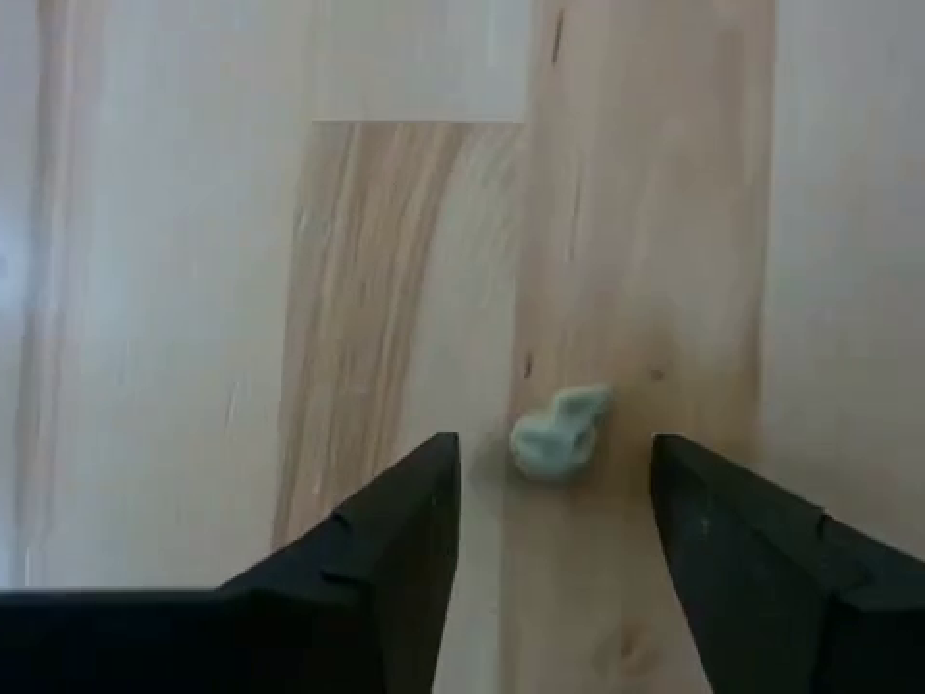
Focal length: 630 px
Estimate the camera's range to the pale trinket located at (559, 430). In cm, please. Answer in JSON. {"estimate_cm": 10.9}
Relative to the claw's center line in the wrist camera, how far up or down is the pale trinket located at (559, 430) (cm)? Answer in JSON. Use signs: + is up. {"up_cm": 0.6}
